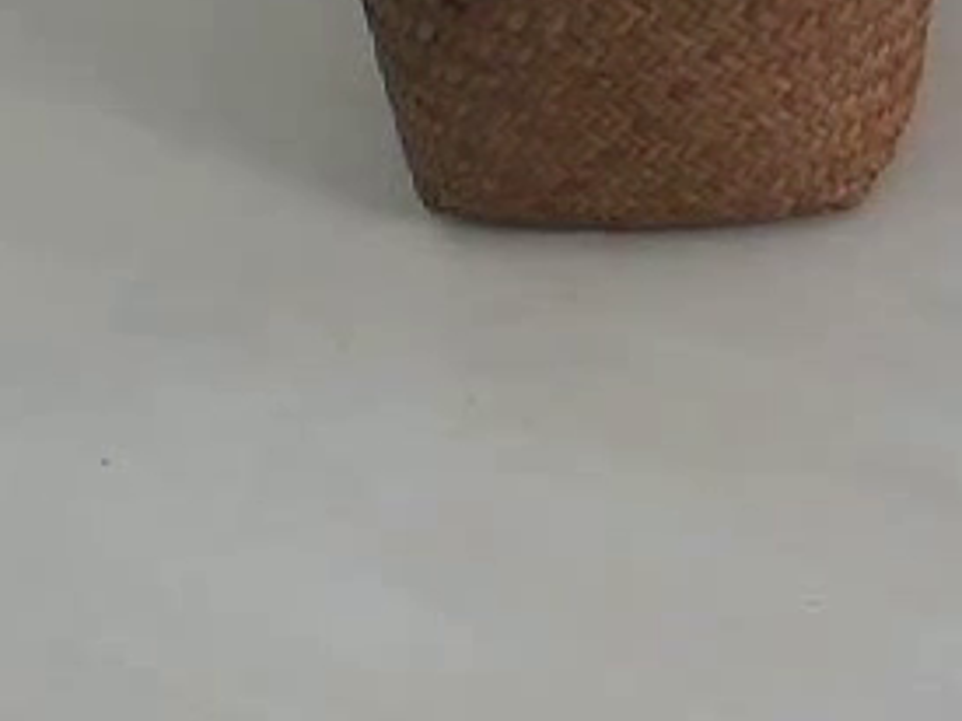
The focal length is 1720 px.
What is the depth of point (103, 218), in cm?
63.8
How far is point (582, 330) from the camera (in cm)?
57.1
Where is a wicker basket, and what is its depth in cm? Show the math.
Location: (634, 22)
Edges: (372, 28), (925, 28)
Size in pixels = 925 - 372 = 553 px
True size ~ 18.1 cm
Depth = focal length * true size / size in pixels = 1720 * 18.1 / 553 = 56.3 cm
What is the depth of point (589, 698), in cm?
46.7
